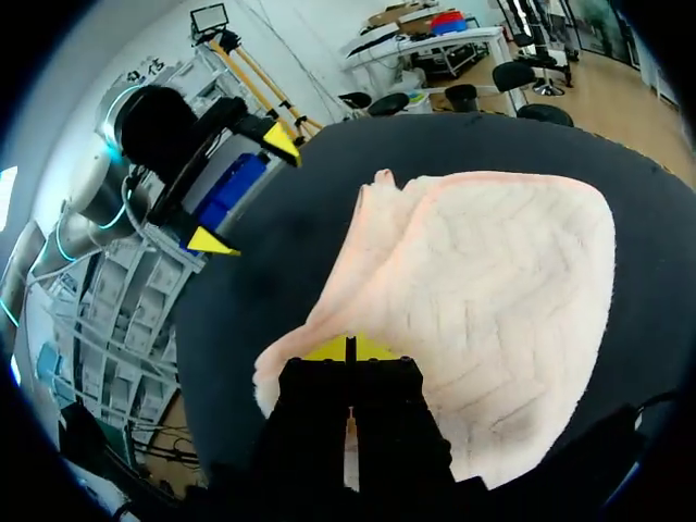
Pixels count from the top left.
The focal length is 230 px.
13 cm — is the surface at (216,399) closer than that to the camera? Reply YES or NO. NO
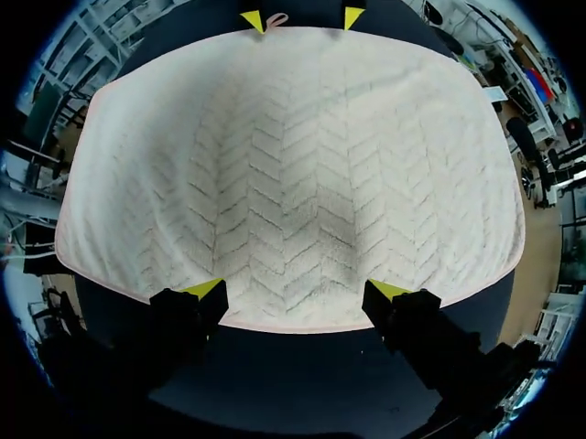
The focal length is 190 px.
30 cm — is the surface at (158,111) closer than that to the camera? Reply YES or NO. YES
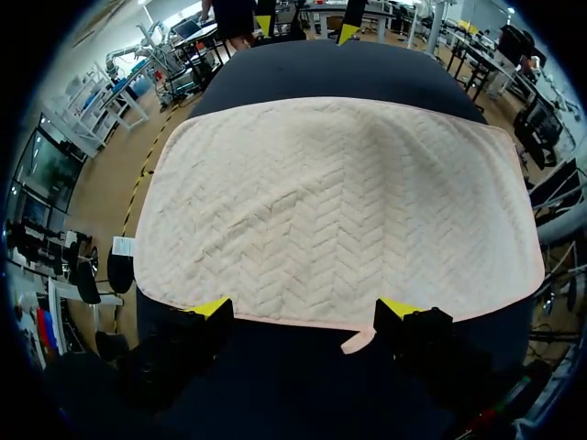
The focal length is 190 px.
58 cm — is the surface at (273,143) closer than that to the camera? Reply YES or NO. YES
